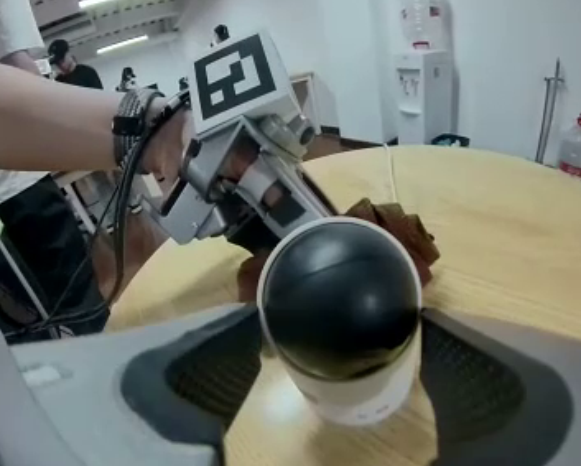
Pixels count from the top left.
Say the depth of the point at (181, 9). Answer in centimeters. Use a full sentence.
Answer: The range from the camera to the point at (181, 9) is 397 centimeters.
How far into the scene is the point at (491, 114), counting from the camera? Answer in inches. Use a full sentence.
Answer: The range from the camera to the point at (491, 114) is 46 inches.
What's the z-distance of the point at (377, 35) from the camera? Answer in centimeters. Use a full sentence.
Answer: The point at (377, 35) sits 134 centimeters from the camera.
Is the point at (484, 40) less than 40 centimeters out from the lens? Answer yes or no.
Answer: no
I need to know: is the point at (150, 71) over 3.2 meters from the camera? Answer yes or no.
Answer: yes
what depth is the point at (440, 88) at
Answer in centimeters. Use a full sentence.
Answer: The depth of the point at (440, 88) is 119 centimeters.
